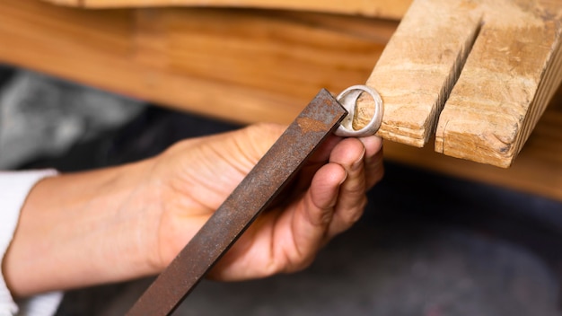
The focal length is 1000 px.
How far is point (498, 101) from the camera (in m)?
0.406
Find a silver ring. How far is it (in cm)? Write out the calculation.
Pixel: (350, 108)
Opposite edges: (355, 136), (362, 85)
Size in the image = √((362 - 355)² + (136 - 85)²) = 51 px
Physical size ≈ 2.2 cm
Distance = focal length × physical size / size in the image = 1000 × 2.2 / 51 = 43.1 cm
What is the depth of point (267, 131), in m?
0.484
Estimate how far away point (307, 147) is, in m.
0.421
